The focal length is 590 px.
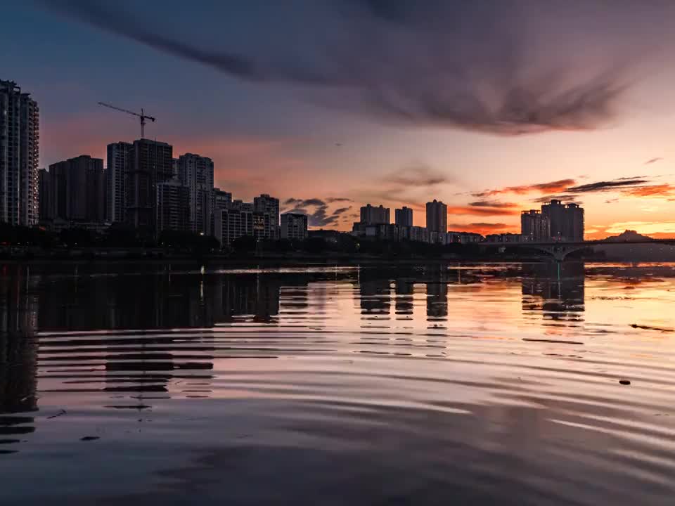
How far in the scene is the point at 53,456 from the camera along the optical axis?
6695mm

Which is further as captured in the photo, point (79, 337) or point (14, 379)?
point (79, 337)

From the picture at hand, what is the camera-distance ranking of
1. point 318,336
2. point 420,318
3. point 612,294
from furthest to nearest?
point 612,294 → point 420,318 → point 318,336

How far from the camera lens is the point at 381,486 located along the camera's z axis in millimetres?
5824

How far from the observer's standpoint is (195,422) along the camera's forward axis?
813 centimetres

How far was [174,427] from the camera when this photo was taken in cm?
789

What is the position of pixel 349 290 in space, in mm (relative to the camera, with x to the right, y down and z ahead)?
(868, 2665, 41718)

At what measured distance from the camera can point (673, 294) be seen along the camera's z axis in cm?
3862

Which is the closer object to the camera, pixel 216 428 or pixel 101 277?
pixel 216 428

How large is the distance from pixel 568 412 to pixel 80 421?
6972mm

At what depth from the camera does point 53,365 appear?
1266 cm

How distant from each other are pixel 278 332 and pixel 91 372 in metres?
7.30

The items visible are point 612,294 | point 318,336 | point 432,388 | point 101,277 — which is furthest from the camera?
point 101,277

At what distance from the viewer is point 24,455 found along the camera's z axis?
6710mm

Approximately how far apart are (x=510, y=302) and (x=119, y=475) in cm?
2679

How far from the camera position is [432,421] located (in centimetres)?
820

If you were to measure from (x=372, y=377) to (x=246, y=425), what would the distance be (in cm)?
386

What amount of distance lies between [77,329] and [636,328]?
18253mm

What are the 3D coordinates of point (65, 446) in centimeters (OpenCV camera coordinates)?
(-326, 232, 707)

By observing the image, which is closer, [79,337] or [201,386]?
[201,386]

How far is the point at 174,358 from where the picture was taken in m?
13.6

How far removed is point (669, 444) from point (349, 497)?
4.23 m

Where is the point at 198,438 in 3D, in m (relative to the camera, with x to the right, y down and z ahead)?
(-1.74, 2.33, 7.43)
